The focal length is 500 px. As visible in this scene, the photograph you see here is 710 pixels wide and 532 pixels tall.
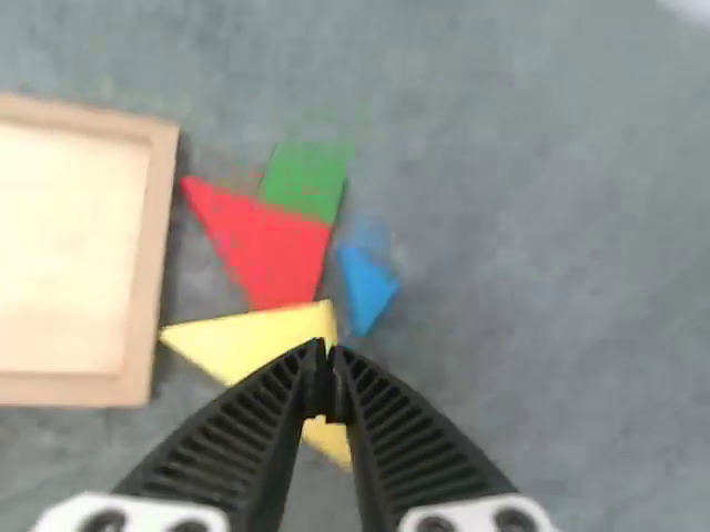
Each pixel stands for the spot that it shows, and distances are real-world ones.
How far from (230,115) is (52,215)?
3.48 inches

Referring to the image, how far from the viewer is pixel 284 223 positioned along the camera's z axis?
9.01 inches

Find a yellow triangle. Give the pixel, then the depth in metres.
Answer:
(250, 338), 0.205 metres

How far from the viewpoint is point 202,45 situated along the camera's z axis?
24.5 centimetres

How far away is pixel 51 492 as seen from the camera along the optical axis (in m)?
0.179

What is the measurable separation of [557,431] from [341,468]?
11.2 cm

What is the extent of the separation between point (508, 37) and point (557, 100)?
5.0 cm

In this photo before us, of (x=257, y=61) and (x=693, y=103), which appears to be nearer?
(x=257, y=61)

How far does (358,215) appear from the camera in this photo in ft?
0.811

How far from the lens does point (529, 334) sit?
0.260m

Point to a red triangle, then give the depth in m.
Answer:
(267,245), 0.222 m

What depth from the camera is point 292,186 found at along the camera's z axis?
9.43 inches

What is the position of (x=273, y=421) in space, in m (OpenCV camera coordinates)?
(-0.015, 0.031, 0.097)

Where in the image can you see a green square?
(305, 178)

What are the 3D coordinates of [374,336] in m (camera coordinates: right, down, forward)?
(0.011, 0.036, 0.233)

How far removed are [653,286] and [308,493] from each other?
0.749 ft

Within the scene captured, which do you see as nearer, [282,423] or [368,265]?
[282,423]

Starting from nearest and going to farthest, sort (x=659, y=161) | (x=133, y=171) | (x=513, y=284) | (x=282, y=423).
(x=282, y=423), (x=133, y=171), (x=513, y=284), (x=659, y=161)

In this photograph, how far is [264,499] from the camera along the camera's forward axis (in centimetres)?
8.3

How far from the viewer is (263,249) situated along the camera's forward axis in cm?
22.0

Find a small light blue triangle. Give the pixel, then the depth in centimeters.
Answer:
[365, 283], 23.0 centimeters
